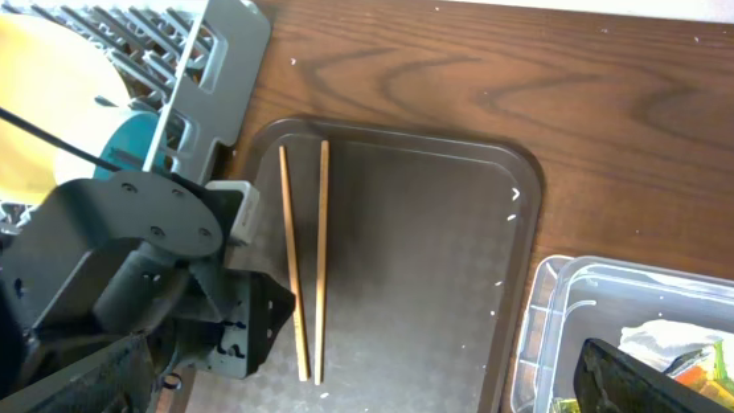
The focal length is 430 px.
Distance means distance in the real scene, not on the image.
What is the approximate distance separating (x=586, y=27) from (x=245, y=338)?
16.19 inches

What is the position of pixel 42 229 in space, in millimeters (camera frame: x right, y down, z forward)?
(-134, 10, 173)

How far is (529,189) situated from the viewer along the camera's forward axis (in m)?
0.388

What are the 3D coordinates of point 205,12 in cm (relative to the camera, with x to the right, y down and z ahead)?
(-15.7, -18.8, 41.6)

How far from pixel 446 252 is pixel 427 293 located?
1.61 inches

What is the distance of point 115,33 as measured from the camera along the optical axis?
520 mm

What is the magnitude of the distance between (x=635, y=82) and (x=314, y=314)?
0.364m

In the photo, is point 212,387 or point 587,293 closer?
point 587,293

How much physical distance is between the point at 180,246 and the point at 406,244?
24.5 cm

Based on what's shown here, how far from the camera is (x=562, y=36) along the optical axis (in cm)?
42.0

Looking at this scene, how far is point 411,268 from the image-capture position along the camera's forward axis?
39.9cm

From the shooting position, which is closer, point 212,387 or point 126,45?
point 212,387

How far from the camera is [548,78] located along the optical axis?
16.23 inches

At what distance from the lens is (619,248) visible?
358mm

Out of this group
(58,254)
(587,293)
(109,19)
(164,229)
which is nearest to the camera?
(58,254)

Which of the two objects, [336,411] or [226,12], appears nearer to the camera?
[336,411]

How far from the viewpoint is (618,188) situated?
37.1 cm

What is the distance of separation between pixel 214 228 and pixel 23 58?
0.375 m

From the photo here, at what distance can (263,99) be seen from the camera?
0.495 m

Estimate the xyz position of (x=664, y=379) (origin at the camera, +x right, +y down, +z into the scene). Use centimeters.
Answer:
(5.1, 3.0, 7.4)

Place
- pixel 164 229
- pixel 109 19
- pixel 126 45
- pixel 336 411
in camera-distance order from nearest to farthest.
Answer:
pixel 164 229, pixel 336 411, pixel 109 19, pixel 126 45

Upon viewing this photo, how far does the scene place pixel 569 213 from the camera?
0.376 m

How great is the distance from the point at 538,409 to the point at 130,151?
0.407m
